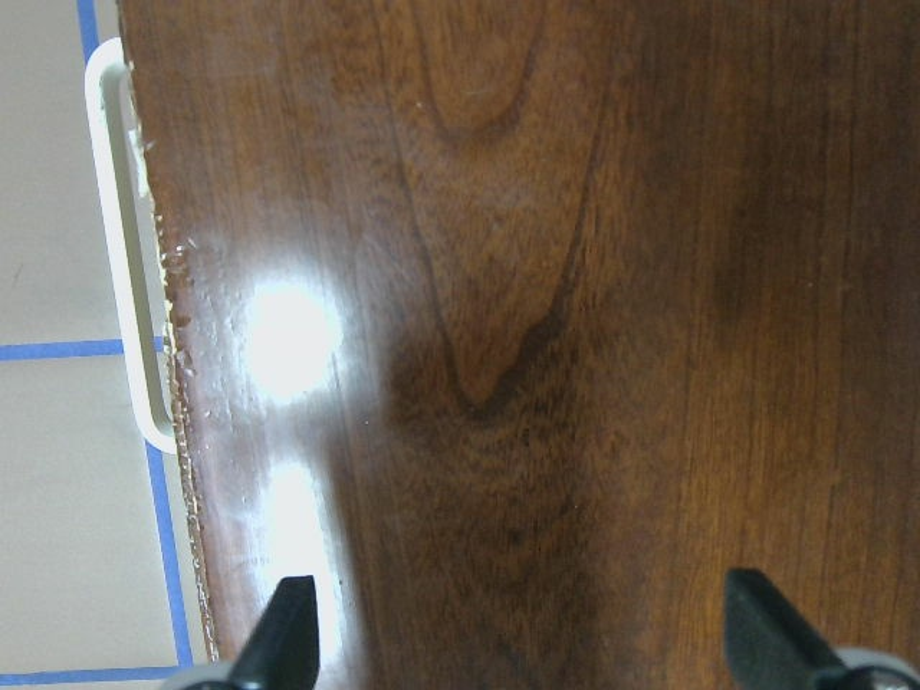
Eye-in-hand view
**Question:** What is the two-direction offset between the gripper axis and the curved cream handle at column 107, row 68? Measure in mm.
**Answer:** Move 150 millimeters to the left and 153 millimeters up.

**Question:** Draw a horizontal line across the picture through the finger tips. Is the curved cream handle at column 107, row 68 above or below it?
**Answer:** The curved cream handle at column 107, row 68 appears above the finger tips in the picture.

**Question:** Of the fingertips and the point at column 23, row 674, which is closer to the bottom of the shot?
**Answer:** The point at column 23, row 674 is nearer the bottom of the shot than the fingertips.

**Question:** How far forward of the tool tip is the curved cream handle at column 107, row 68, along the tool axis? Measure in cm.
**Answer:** Close to 11.2 centimeters.

